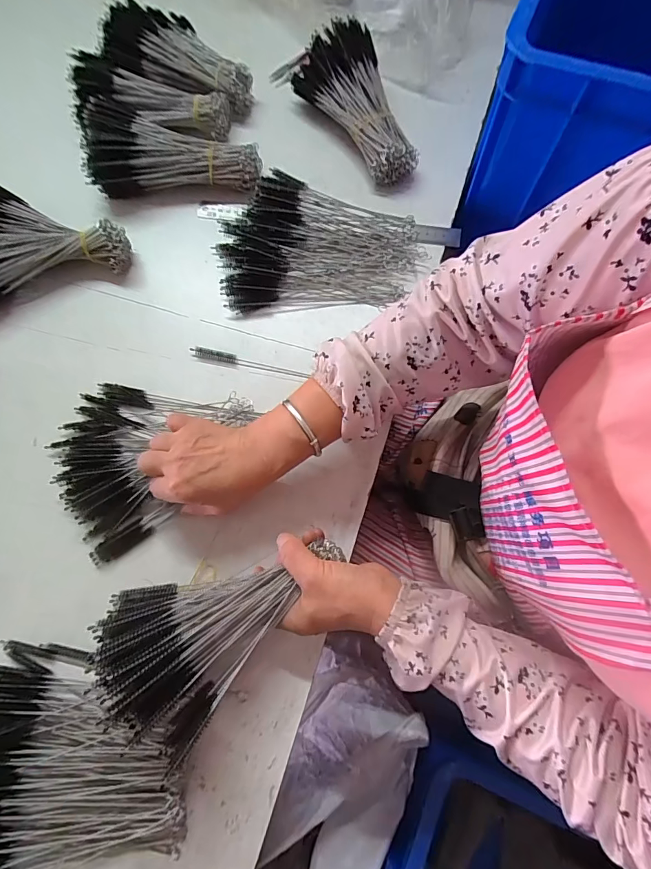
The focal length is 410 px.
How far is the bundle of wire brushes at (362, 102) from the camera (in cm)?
51.6
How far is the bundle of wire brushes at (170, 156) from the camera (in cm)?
50.6
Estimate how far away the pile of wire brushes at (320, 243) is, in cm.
48.8
